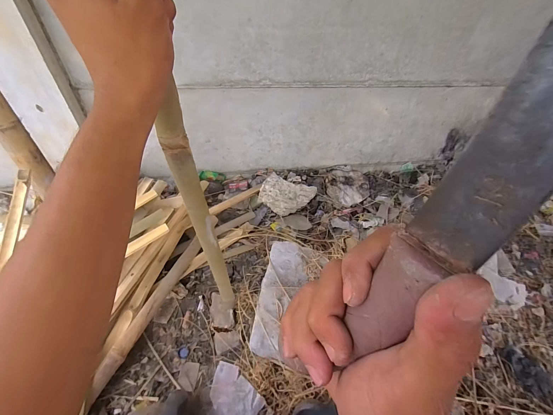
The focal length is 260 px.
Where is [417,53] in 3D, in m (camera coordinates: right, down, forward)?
(0.610, -0.665, 1.130)

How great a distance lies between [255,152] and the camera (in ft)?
3.82

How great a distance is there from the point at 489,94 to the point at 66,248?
1397mm

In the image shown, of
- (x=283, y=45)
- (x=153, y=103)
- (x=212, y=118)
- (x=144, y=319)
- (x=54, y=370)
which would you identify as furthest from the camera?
(x=212, y=118)

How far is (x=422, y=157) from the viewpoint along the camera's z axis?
132.1 cm

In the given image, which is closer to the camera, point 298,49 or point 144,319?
point 144,319

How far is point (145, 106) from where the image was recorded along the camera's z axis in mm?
198

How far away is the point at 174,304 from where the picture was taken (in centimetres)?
82.7

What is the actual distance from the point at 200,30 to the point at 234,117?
30.3cm

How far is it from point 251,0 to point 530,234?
1.40 meters

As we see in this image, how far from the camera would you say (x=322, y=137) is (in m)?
1.18

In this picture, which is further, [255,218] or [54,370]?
[255,218]

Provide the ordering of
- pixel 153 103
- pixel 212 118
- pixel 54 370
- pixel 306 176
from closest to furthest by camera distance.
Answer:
pixel 54 370 → pixel 153 103 → pixel 212 118 → pixel 306 176

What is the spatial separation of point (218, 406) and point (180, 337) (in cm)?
21.4

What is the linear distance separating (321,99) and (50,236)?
1050mm

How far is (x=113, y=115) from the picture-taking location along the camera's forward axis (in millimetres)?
183

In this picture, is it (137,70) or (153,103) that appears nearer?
(137,70)

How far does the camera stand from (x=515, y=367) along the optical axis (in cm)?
74.1

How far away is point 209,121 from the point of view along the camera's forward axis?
3.468ft

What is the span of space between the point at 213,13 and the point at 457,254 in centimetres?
97.4

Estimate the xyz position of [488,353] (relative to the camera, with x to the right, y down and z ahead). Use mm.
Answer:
(623, 431, 772)

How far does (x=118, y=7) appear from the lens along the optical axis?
0.546ft

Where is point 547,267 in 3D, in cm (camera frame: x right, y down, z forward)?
(101.8, 22.6, 98.3)
